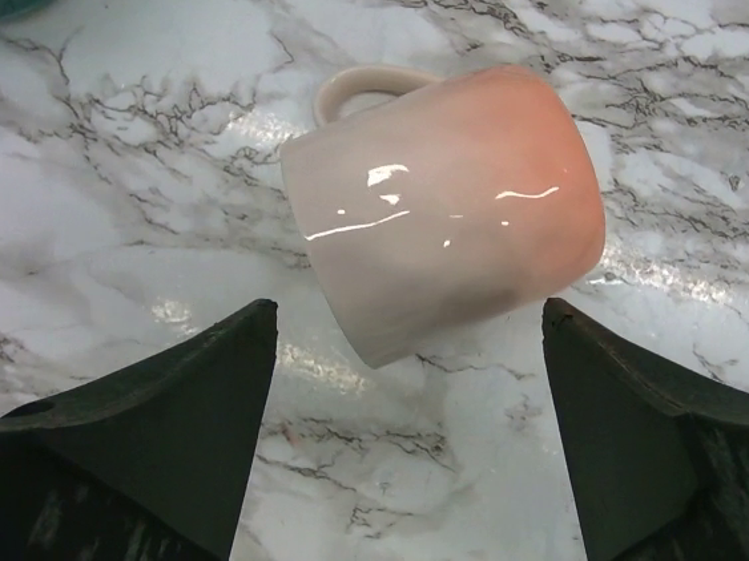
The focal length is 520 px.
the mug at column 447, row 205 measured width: 3.4 inches
